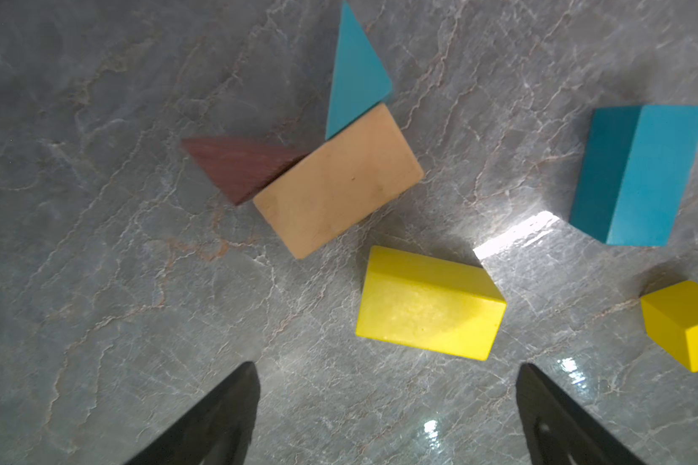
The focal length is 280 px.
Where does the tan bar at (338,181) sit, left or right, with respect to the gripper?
From what I can see, left.

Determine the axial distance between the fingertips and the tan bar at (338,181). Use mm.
It's 32 mm.

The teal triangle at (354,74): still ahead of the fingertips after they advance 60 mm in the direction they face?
no

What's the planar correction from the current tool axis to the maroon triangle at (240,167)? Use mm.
It's 50 mm left and 59 mm up.

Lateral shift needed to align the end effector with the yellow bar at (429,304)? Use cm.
Should be 1.7 cm right.

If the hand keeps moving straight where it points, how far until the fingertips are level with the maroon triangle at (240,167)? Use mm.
Roughly 33 mm.

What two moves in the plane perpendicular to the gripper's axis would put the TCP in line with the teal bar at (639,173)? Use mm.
To center the teal bar at (639,173) on the tool axis, the gripper moves 94 mm right and 55 mm up.

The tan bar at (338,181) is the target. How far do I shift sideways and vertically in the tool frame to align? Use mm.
The sideways and vertical offset from the gripper's axis to the tan bar at (338,181) is 16 mm left and 54 mm up.

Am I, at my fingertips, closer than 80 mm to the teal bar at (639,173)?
no

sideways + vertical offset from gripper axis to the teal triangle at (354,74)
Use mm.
It's 10 mm left and 86 mm up in the gripper's frame.

